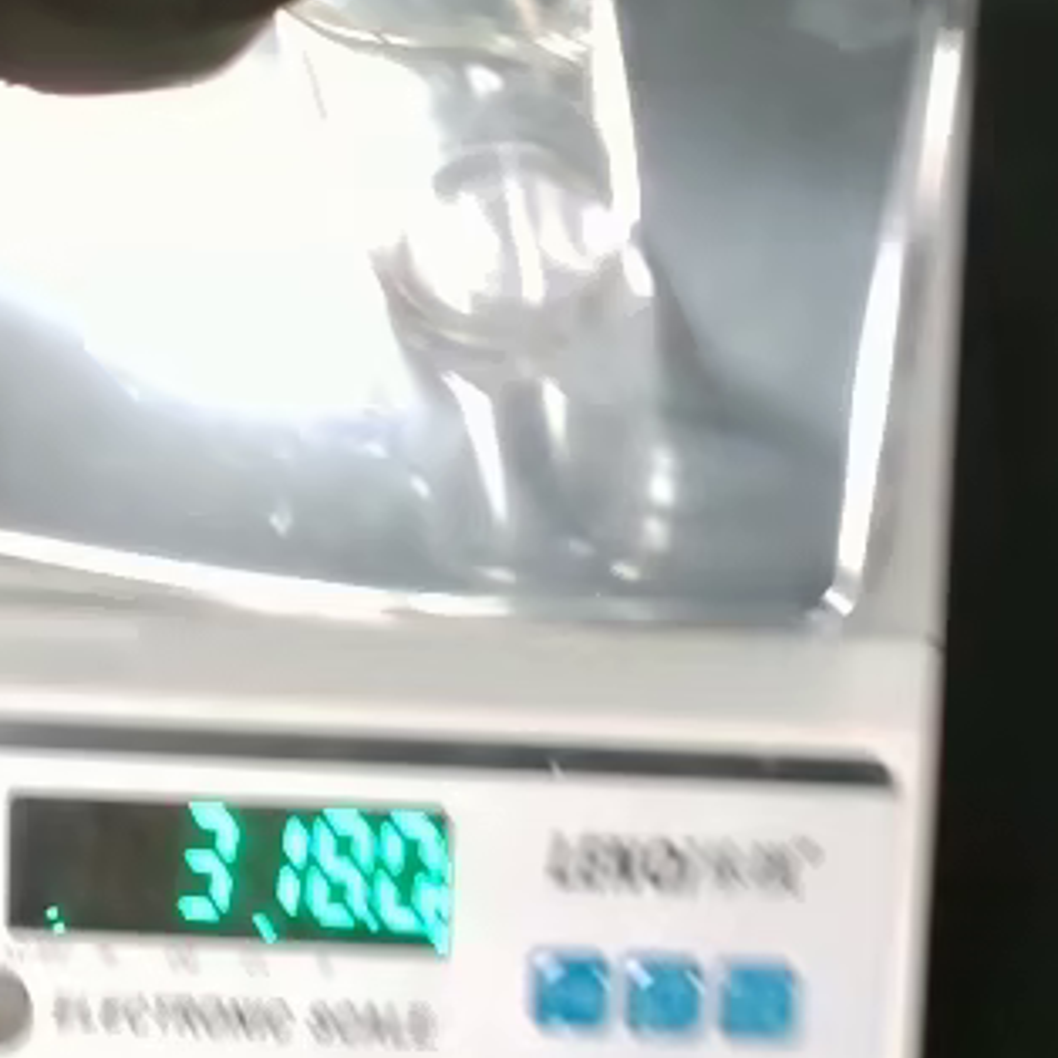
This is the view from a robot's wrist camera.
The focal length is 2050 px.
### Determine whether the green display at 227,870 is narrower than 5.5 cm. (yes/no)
Yes

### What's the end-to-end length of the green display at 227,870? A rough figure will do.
8 cm or so.

